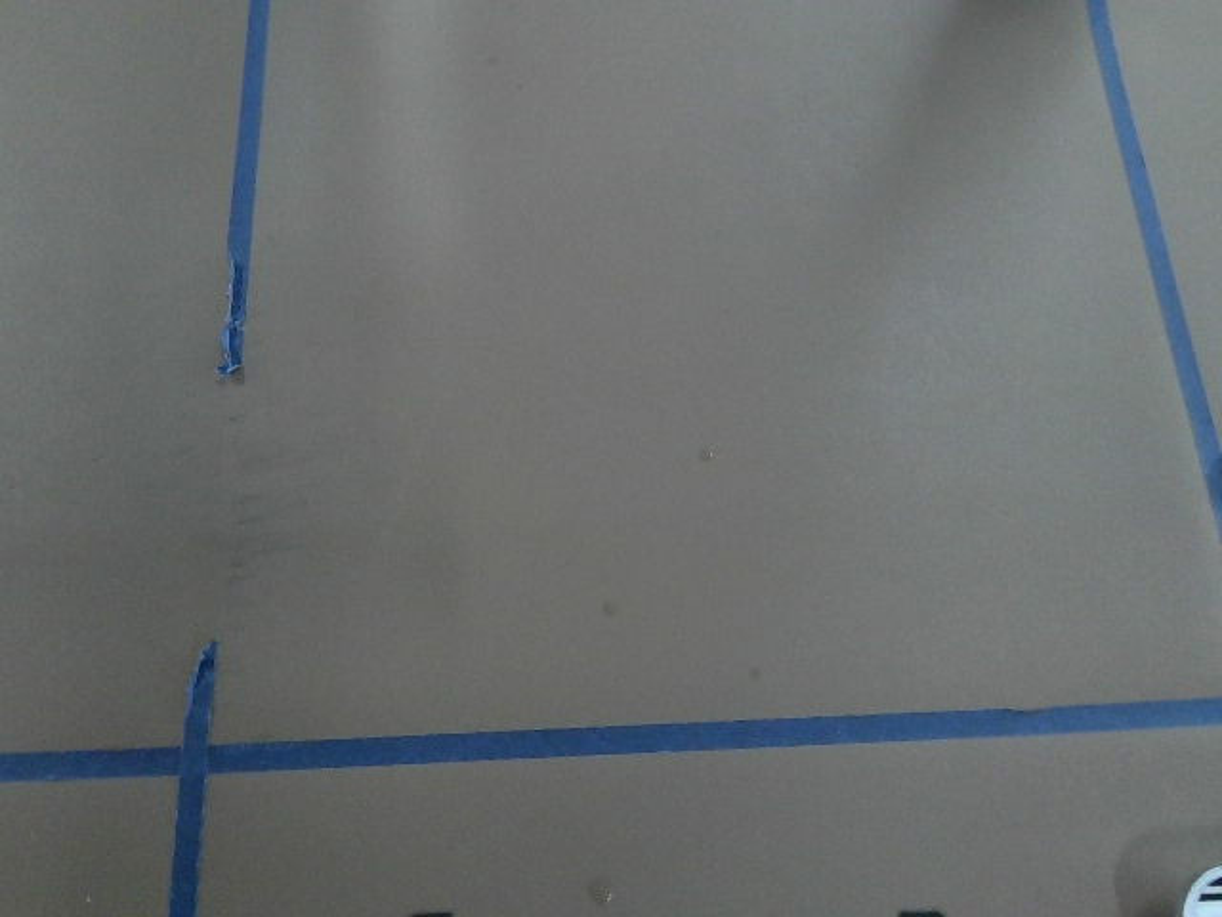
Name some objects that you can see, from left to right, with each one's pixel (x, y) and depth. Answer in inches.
blue tape strip: [193, 761], 12.6 in
blue tape strip: [247, 155], 15.5 in
blue tape strip: [1207, 711], 13.1 in

